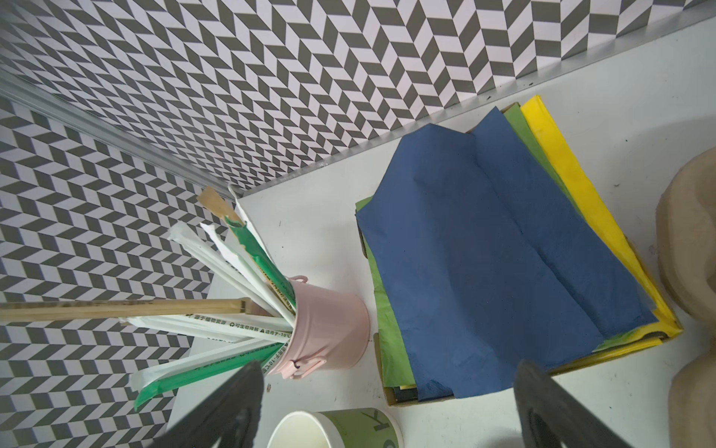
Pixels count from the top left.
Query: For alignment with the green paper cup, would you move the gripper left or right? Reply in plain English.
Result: Left, that's it.
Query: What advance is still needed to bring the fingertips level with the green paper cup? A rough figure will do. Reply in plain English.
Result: I'd say 5 centimeters.
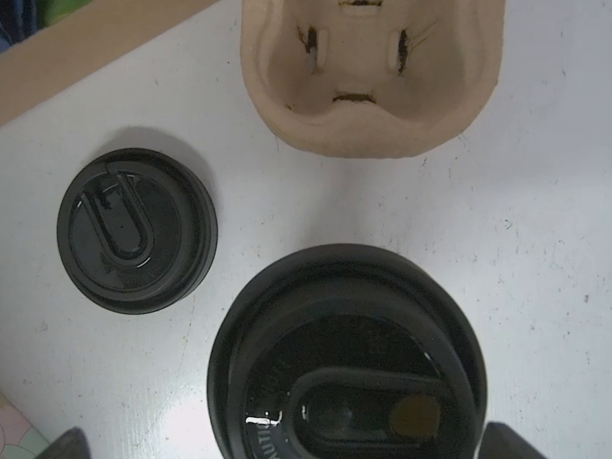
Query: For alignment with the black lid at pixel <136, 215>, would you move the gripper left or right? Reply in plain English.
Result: Left, that's it.
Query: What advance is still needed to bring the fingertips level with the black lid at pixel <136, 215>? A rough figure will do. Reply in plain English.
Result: I'd say 13 centimeters.
